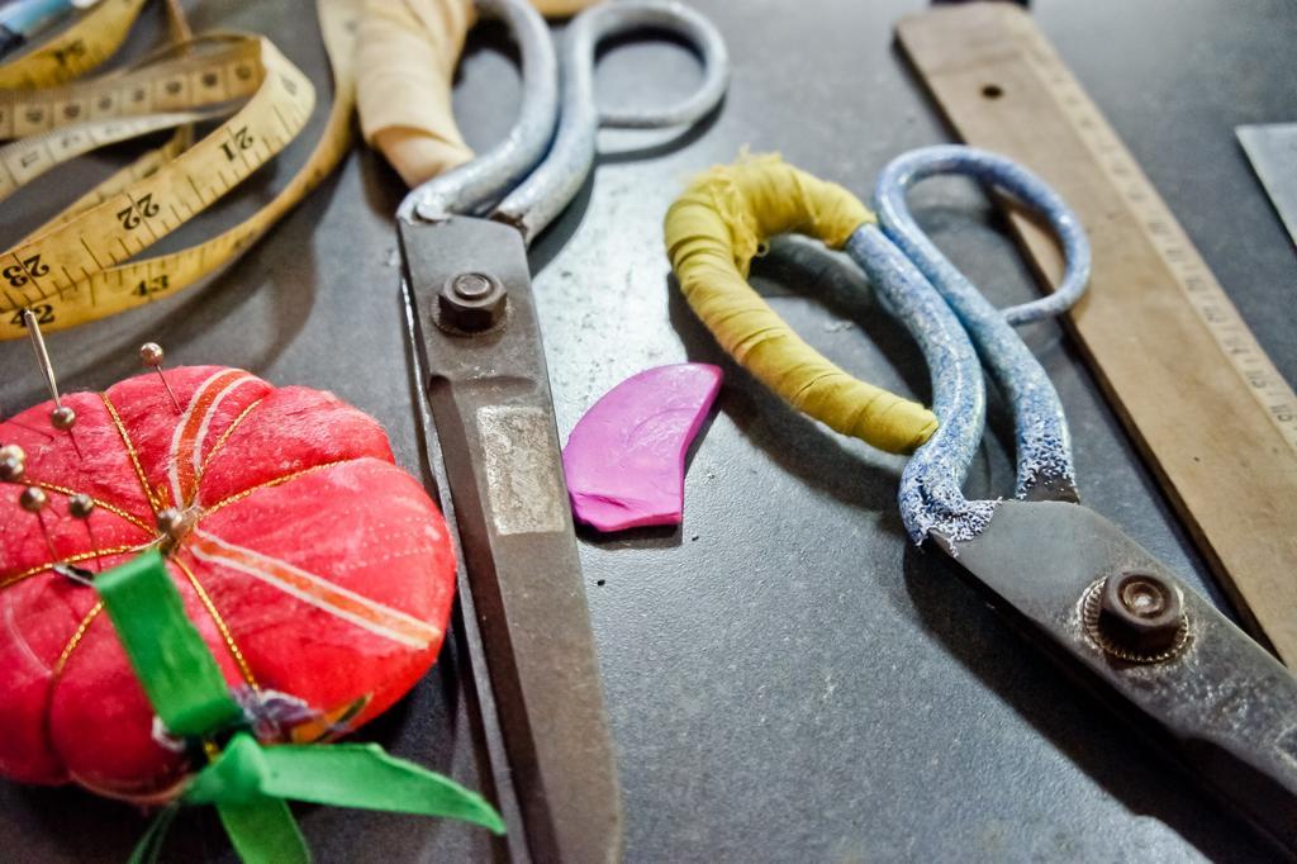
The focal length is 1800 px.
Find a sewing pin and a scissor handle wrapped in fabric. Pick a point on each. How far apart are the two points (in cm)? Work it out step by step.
Sewing pin: at (47, 370), depth: about 37.9 cm
Scissor handle wrapped in fabric: at (911, 299), depth: about 43.1 cm
Difference across the image: about 19.0 cm
Depth difference = 43.1 - 37.9 = 5.2 cm
Total distance = sqrt(difference across the image^2 + depth difference^2) = sqrt(19.0^2 + 5.2^2) = 19.7 cm
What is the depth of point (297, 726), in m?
0.350
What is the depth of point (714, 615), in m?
0.396
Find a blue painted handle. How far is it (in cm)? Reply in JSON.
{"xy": [987, 332], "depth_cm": 42.6}
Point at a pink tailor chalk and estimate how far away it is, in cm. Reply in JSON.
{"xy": [639, 447], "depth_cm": 41.1}
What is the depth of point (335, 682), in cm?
35.2
